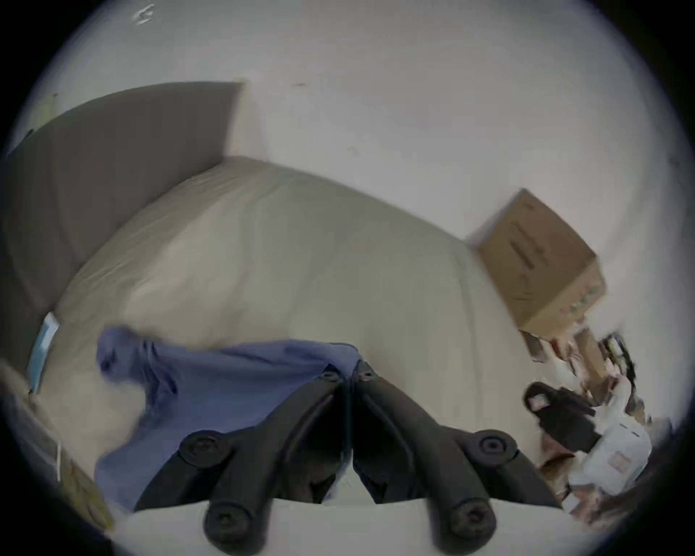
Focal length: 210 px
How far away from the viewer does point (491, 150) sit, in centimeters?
70.6 centimeters.

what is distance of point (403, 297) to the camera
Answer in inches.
21.5 inches.

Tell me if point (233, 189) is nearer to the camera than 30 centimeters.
No.

